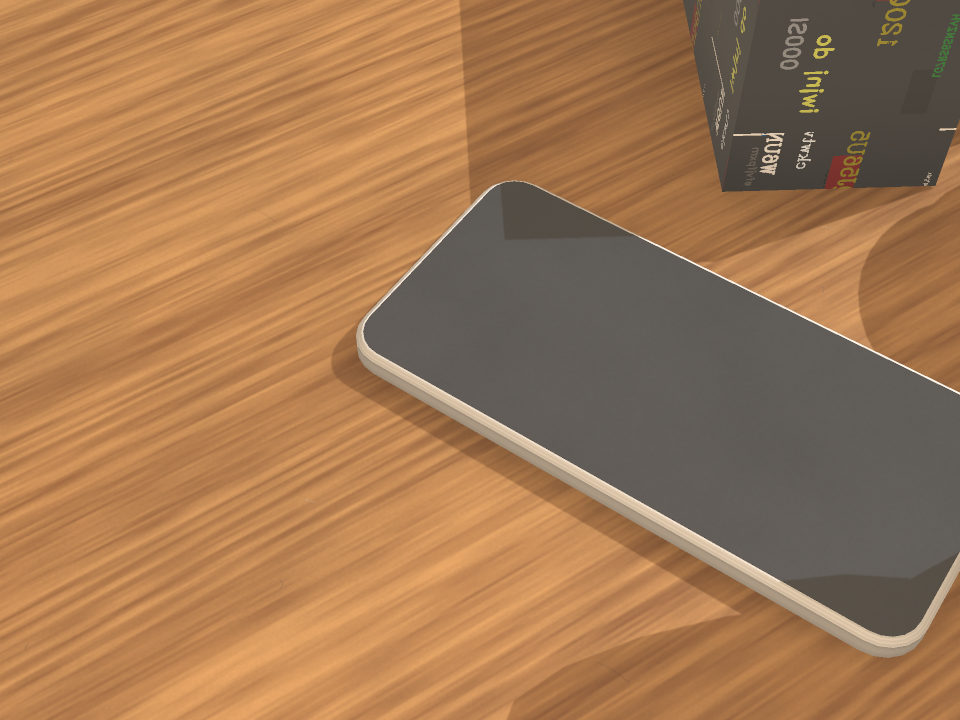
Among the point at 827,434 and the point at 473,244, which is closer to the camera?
the point at 827,434

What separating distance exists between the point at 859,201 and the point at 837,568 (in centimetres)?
12.8

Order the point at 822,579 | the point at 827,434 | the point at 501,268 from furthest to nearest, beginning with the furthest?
the point at 501,268
the point at 827,434
the point at 822,579

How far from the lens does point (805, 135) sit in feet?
1.310

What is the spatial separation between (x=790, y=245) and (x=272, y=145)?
15.5cm

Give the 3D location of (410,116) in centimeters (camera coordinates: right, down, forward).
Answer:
(-2.1, -7.4, 43.6)

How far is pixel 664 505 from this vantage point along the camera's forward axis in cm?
34.2

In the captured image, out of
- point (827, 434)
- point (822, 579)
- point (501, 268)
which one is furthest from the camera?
point (501, 268)

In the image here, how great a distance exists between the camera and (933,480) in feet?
1.137

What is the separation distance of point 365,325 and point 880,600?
0.145 m

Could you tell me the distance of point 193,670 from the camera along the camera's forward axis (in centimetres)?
32.4

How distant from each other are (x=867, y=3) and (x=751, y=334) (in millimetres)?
89

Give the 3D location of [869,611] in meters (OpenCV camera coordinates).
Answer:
(0.088, 0.057, 0.325)

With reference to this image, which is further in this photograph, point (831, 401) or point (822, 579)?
point (831, 401)

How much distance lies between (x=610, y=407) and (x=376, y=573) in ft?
0.236

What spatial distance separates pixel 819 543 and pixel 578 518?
5.7 centimetres

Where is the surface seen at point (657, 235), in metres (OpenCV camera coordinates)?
(0.050, -0.035, 0.406)

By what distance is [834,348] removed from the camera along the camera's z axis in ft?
1.218

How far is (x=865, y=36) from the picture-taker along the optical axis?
14.65 inches

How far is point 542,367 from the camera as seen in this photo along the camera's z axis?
0.367m

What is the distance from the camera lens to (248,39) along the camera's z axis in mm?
457

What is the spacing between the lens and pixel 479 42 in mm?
457

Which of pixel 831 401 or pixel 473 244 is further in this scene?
pixel 473 244
